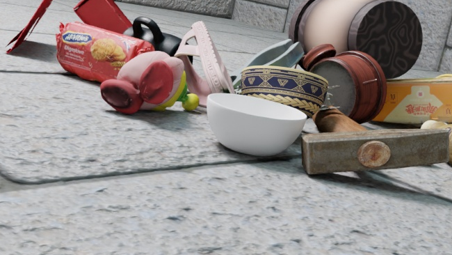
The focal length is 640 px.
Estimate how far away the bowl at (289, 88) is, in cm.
81.9
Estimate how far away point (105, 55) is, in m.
0.893
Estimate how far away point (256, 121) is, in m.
0.697
